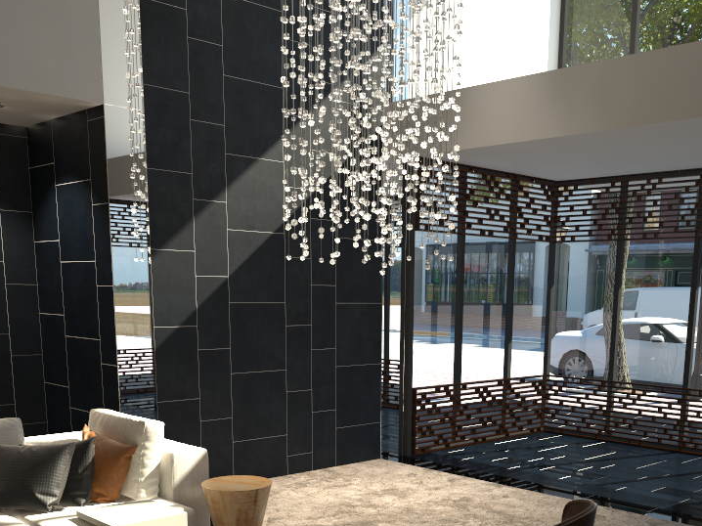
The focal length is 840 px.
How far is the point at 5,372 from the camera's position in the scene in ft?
22.8

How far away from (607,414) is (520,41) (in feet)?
13.0

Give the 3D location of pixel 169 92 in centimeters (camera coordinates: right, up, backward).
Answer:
(-128, 116, -658)

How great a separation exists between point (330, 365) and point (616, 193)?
372 centimetres

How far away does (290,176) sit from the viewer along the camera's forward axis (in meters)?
7.29

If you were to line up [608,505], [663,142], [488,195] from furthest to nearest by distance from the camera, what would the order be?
[488,195]
[663,142]
[608,505]

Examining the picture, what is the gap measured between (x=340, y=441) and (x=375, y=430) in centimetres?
45

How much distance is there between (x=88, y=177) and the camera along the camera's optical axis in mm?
6437

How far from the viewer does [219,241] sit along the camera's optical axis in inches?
268

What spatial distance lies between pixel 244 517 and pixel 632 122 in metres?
4.08

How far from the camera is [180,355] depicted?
653 cm

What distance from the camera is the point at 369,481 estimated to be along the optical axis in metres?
6.90

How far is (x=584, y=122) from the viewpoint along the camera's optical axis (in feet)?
22.3

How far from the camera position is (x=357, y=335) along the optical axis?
7.74 metres

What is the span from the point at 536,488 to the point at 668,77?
3.21 meters

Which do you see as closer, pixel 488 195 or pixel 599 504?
pixel 599 504

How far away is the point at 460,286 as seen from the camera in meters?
8.59

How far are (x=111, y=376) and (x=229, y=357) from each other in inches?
37.7

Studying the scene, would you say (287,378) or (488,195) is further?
(488,195)

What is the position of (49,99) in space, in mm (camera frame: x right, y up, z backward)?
(-1985, 1030, -6145)

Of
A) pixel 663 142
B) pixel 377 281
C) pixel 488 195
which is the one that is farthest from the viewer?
pixel 488 195

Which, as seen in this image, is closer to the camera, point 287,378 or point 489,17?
point 287,378

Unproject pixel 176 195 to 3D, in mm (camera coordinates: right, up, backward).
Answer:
(-1272, 464, -6573)
